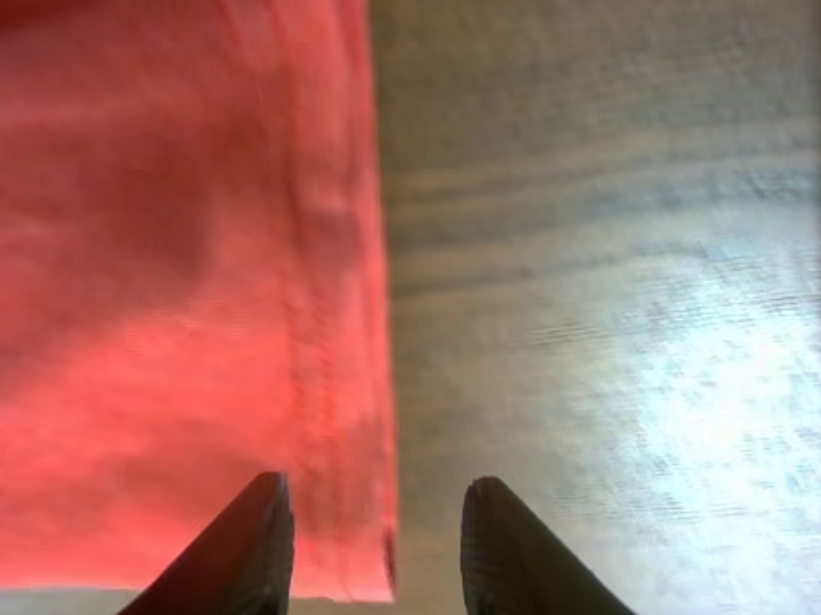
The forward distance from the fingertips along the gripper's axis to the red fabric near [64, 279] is 0.049 m.
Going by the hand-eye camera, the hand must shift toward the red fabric up.
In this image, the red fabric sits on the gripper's left.
